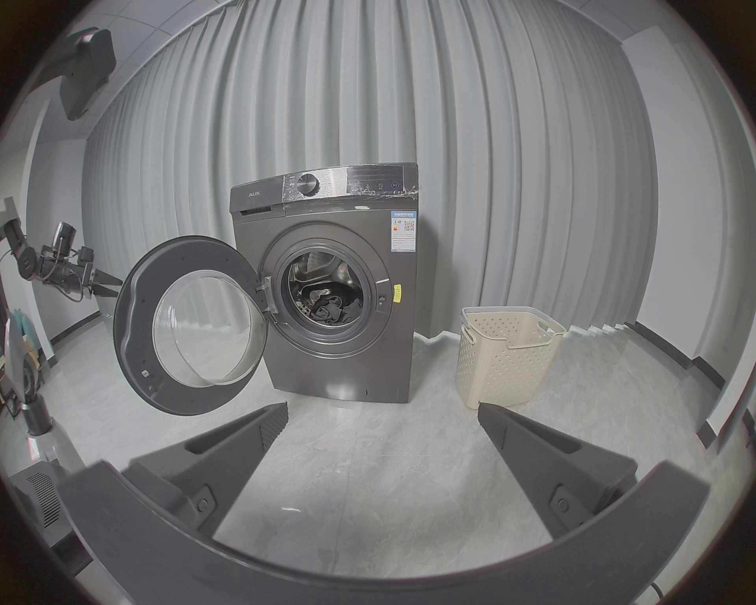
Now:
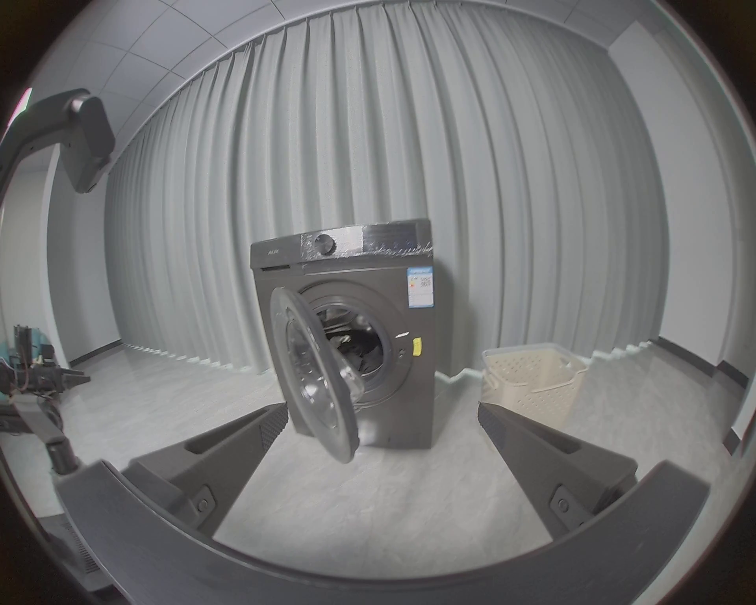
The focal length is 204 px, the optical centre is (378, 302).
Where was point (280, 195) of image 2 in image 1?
[263, 146]
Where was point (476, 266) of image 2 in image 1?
[461, 227]
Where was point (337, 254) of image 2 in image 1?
[320, 195]
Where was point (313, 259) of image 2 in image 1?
[295, 200]
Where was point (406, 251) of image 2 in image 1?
[391, 193]
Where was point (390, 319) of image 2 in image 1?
[371, 264]
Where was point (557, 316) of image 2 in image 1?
[538, 286]
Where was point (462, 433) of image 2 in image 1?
[439, 390]
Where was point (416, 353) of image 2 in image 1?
[396, 300]
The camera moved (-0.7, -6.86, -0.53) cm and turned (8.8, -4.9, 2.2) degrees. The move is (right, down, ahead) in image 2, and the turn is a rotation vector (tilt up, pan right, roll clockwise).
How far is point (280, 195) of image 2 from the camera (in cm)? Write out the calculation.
Same point in image 1: (263, 146)
Lens distortion: too large to triangulate
Depth by eye: about 107.4 cm
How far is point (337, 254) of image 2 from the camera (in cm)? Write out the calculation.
Same point in image 1: (320, 195)
Lens distortion: too large to triangulate
Depth by eye: about 55.6 cm
